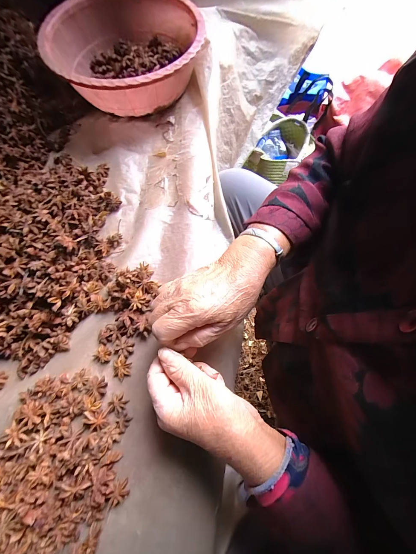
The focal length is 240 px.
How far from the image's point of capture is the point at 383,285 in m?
0.194

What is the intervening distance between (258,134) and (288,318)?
1.748 ft

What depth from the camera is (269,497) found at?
0.619 feet

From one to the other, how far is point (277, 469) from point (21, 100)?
0.673m

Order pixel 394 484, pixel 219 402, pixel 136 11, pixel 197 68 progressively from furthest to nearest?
pixel 136 11 → pixel 197 68 → pixel 219 402 → pixel 394 484

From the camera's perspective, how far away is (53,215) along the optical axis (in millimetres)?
365

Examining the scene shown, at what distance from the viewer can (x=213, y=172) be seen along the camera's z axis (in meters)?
0.422

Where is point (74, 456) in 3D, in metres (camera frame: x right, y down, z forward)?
(-0.148, 0.199, 0.265)

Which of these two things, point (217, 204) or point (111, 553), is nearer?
point (111, 553)

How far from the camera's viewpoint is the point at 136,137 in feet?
1.456

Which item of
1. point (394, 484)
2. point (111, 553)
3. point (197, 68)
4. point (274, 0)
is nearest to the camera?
point (394, 484)

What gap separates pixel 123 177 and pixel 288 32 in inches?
21.65

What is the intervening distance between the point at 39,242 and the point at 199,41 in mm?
409

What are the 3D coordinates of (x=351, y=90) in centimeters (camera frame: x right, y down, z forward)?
(43.6, -56.8, 71.4)

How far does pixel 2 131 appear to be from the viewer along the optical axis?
43.4 cm

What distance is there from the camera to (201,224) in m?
0.369

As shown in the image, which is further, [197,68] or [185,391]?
[197,68]

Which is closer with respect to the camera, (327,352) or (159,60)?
(327,352)

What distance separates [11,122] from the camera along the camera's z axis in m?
0.438

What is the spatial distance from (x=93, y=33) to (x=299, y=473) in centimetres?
75.0

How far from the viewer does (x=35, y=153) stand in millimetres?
448

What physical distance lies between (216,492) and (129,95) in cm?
57.6

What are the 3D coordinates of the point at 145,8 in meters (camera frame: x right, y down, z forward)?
(-0.122, -0.524, 0.466)
